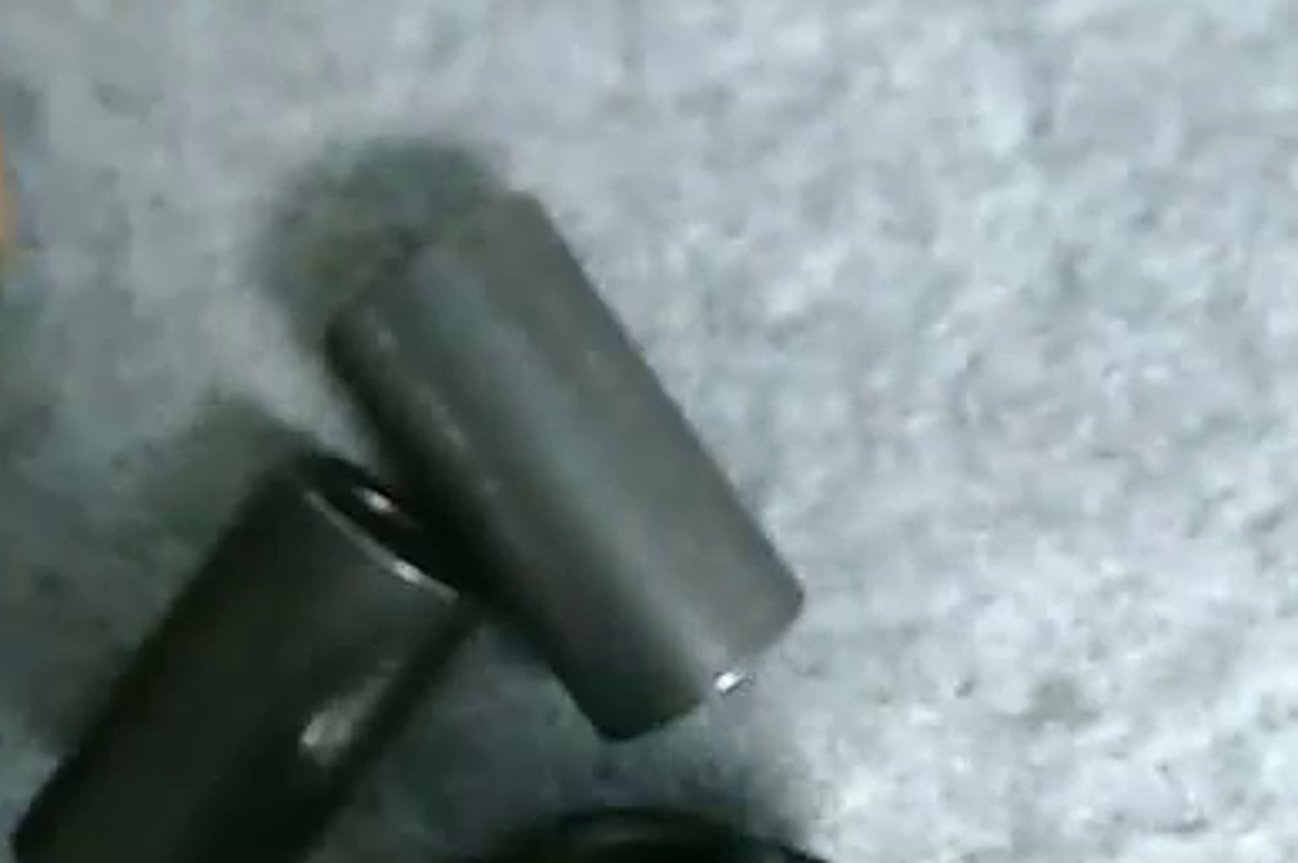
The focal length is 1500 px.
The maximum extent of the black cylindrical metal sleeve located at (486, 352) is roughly 3.1 cm.
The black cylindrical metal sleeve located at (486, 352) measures 1.5 cm across.
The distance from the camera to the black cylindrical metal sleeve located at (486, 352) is 8.7 cm.
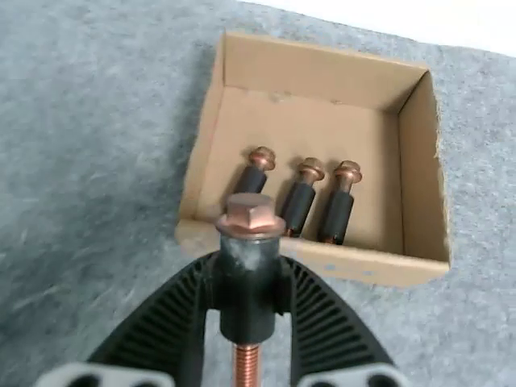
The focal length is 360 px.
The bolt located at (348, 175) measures 2.0 cm across.
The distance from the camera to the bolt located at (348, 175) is 25.6 cm.
